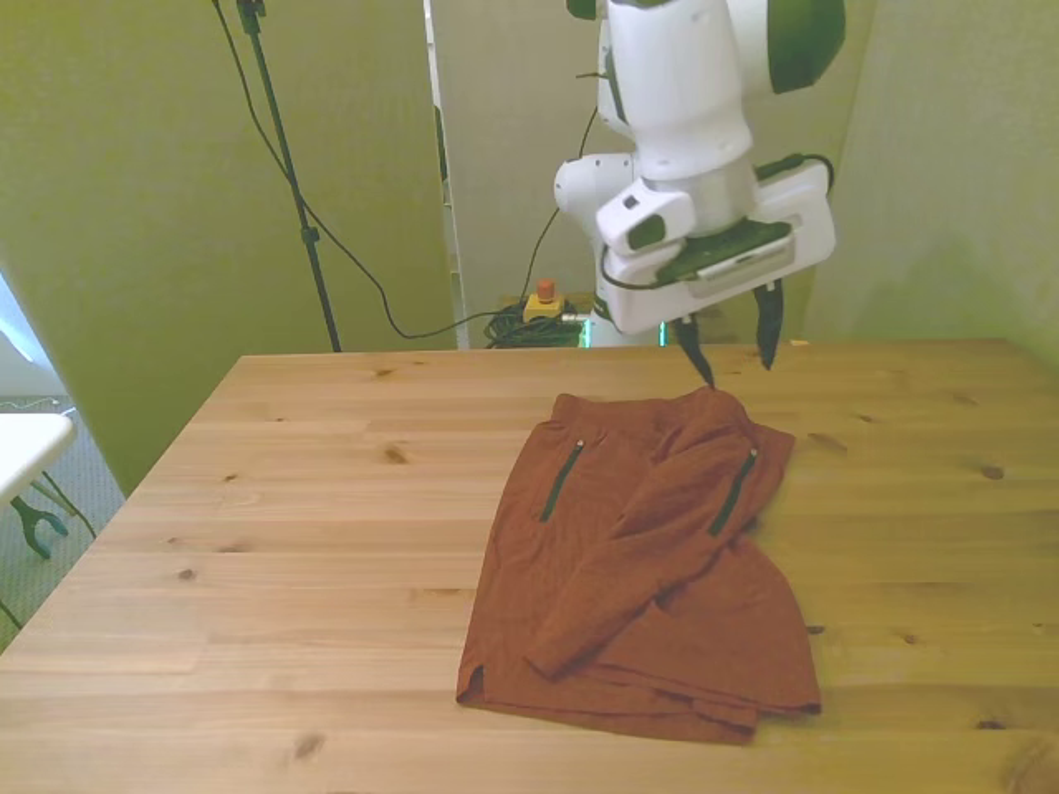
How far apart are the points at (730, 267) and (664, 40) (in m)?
0.188
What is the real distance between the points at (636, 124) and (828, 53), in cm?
16.5
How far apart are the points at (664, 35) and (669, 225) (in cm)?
12.9
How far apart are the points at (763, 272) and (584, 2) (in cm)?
49.5
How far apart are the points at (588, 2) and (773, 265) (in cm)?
49.3
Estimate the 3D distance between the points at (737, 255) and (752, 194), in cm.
5.2
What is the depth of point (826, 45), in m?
0.487
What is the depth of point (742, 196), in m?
0.491
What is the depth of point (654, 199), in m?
0.496
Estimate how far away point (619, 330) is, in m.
0.563
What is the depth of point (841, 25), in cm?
48.7
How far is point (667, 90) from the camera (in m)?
0.440
